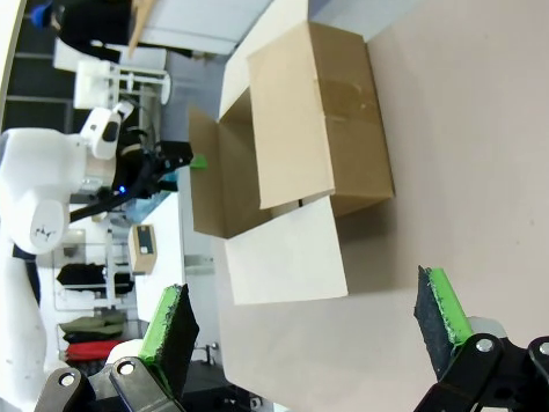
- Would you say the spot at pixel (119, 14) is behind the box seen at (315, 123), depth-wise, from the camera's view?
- Yes
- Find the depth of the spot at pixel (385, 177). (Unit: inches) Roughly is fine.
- Close to 21 in.
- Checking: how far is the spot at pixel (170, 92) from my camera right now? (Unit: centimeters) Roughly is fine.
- Approximately 489 cm.
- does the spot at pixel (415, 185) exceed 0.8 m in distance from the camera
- No
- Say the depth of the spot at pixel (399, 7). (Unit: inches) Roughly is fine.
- Estimated at 64 in.
